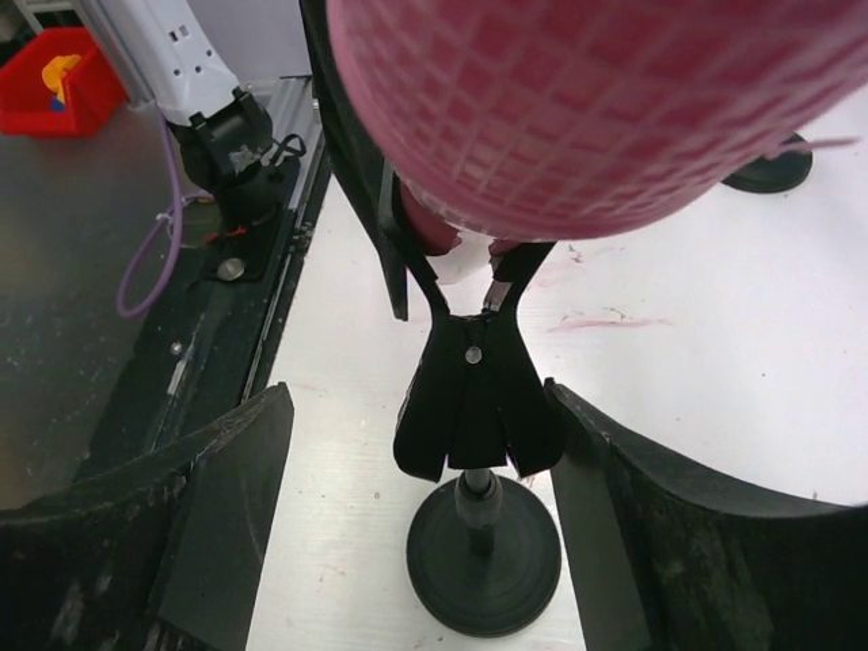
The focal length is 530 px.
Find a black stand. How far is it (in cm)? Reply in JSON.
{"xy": [483, 543], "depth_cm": 35.1}
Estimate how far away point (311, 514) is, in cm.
41.2
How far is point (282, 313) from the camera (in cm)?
53.5
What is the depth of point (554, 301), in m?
0.504
